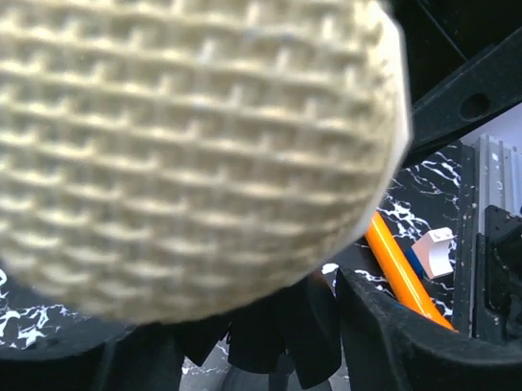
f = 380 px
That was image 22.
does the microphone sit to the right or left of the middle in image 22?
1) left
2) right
1
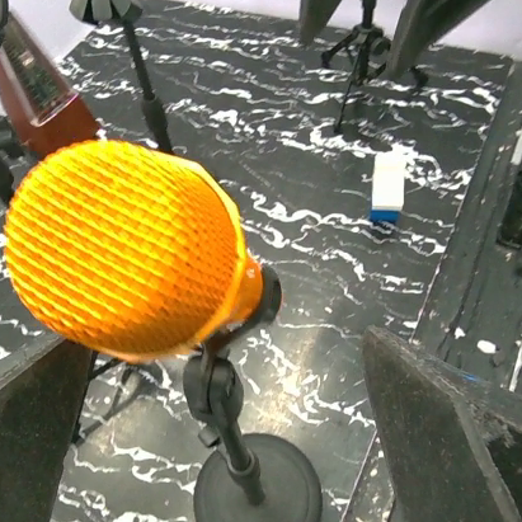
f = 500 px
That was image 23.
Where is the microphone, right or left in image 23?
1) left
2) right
1
